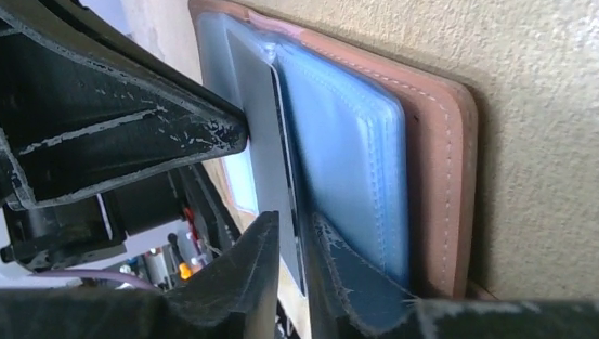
Report the point-to-point distance between the holder at (441,156) and point (78,223).
366 millimetres

Which is nearer in depth, point (300,86) or point (489,273)?
point (489,273)

How far from the camera would you say the holder at (441,156) is?
80 millimetres

Camera-to-point (78,223) range?
382 millimetres

Distance from point (555,230) to point (489,273)?
20 millimetres

Looking at this photo, what's the depth of point (399,297)?
80 millimetres

Estimate how far from the lens point (198,285) is.
86 millimetres

